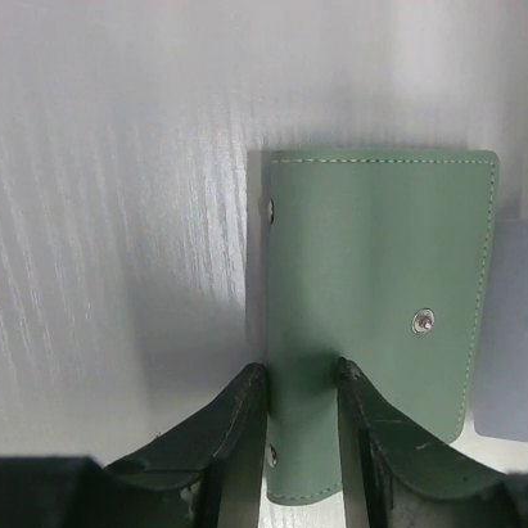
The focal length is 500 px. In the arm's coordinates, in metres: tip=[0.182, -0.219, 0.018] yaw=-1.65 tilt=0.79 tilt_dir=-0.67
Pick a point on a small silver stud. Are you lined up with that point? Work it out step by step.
Small silver stud: at (423, 320)
Where the gripper would land if lowered straight down: (300, 373)
Offset right in the image ≈ 0.042 m
Offset up in the image ≈ 0.011 m
Image right, in the arm's axes = (cos(yaw), sin(yaw)) = (cos(-1.65), sin(-1.65)) = (-0.079, -0.997)
Image up, in the arm's axes = (-sin(yaw), cos(yaw)) = (0.997, -0.079)
Move = offset right × image right + offset up × image up = 0.042 × (-0.079, -0.997) + 0.011 × (0.997, -0.079) = (0.008, -0.043) m
Target = tip + move = (0.182, -0.219) + (0.008, -0.043) = (0.190, -0.262) m
Length of the move = √(0.008² + (-0.043)²) = 0.044 m
Lined up (within 0.02 m)? 0.044 ≥ 0.02, so no
